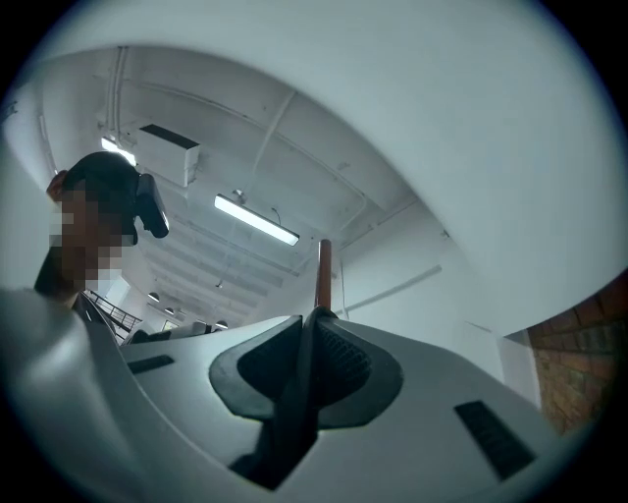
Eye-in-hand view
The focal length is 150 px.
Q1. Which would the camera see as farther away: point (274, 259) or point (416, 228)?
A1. point (274, 259)

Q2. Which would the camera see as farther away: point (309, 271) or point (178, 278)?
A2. point (178, 278)

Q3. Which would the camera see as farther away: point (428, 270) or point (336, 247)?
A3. point (336, 247)

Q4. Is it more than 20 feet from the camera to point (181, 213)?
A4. no

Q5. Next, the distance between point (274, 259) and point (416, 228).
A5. 8.9 feet

